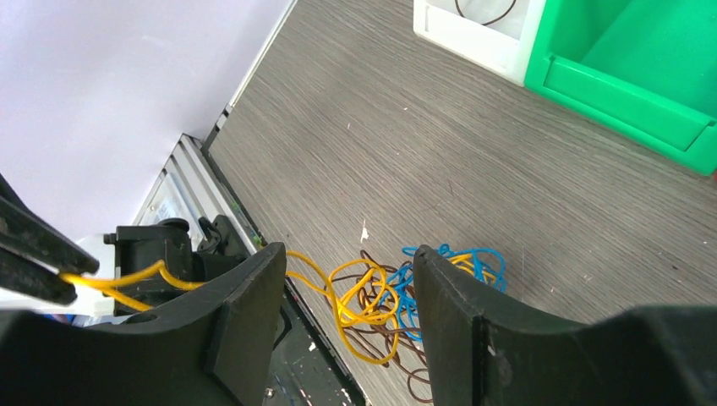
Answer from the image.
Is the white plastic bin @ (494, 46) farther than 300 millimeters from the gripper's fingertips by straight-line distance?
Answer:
No.
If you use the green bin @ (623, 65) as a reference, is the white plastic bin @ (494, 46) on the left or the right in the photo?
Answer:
Left.
